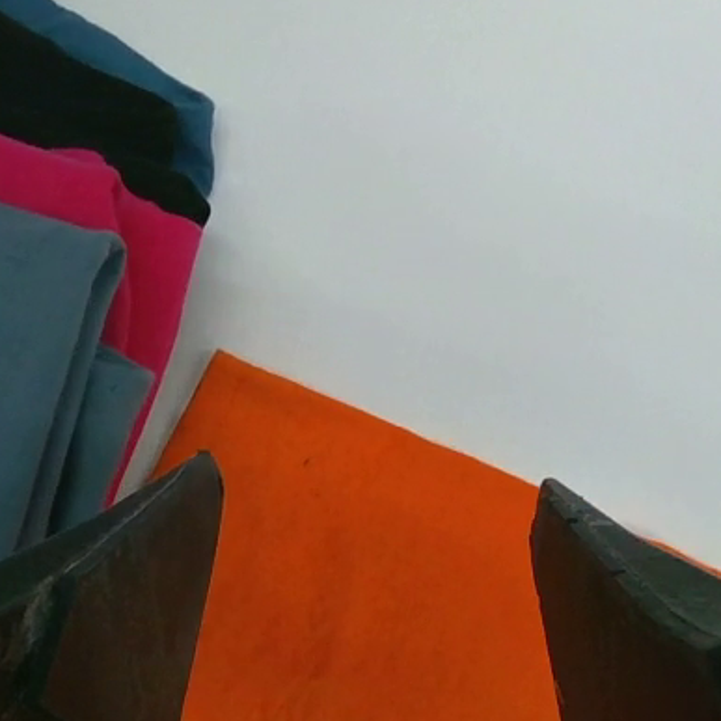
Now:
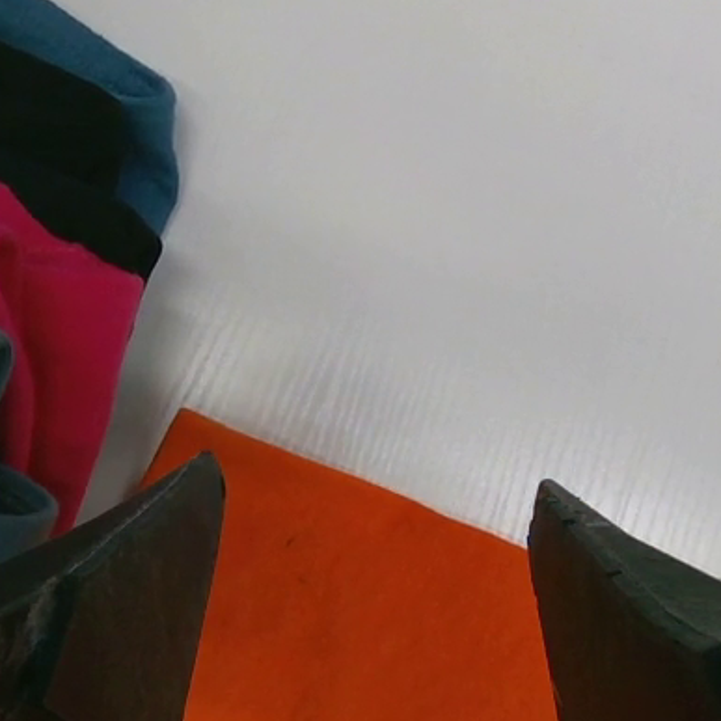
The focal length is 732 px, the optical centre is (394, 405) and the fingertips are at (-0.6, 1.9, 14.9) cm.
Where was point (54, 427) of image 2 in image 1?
[143, 327]
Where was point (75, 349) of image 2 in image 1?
[157, 269]
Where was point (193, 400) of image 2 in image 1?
[226, 344]
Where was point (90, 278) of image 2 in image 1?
[167, 217]
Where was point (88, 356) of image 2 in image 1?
[165, 277]
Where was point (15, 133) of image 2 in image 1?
[99, 122]
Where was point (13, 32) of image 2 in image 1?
[89, 55]
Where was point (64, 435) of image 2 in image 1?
[148, 335]
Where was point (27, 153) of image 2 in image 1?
[107, 137]
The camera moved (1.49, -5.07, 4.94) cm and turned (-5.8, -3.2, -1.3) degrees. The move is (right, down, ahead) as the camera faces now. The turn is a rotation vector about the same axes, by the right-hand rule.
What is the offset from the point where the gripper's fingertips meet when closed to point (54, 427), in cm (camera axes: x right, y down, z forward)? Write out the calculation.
Match in image 1: (143, 327)
Lens distortion: small
Without the rotation = (143, 327) rotated by (5.8, 3.2, 1.3) degrees = (187, 248)
Parallax in y = 248 - 427 = -179 px
Pixels from centre = 248 - 405 = -157 px
Depth = (focal length · move down - pixels from centre · move ahead) / parallax = (732 · (-5.07) - (-157) · 4.94) / (-179) = (-3711.24 - (-775.58)) / (-179) = -2935.66 / (-179) = 16.4 cm
Right of the camera = (x - centre x) · depth / focal length = (54 - 394) · 16.4 / 732 = -7.6 cm
Down from the camera = (y - centre y) · depth / focal length = (427 - 405) · 16.4 / 732 = 0.5 cm
From the fingertips = (right, down, depth) - fingertips = (-7.6, 0.5, 16.4) - (-0.6, 1.9, 14.9) = (-7.0, -1.4, 1.5) cm
Between the fingers? no
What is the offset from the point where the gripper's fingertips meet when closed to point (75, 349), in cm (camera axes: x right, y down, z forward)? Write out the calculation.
Match in image 1: (157, 269)
Lens distortion: small
Without the rotation = (157, 269) rotated by (5.8, 3.2, 1.3) degrees = (200, 189)
Parallax in y = 189 - 349 = -160 px
Pixels from centre = 189 - 405 = -216 px
Depth = (focal length · move down - pixels from centre · move ahead) / parallax = (732 · (-5.07) - (-216) · 4.94) / (-160) = (-3711.24 - (-1067.04)) / (-160) = -2644.2 / (-160) = 16.5 cm
Right of the camera = (x - centre x) · depth / focal length = (75 - 394) · 16.5 / 732 = -7.2 cm
Down from the camera = (y - centre y) · depth / focal length = (349 - 405) · 16.5 / 732 = -1.3 cm
From the fingertips = (right, down, depth) - fingertips = (-7.2, -1.3, 16.5) - (-0.6, 1.9, 14.9) = (-6.6, -3.2, 1.6) cm
Between the fingers? no
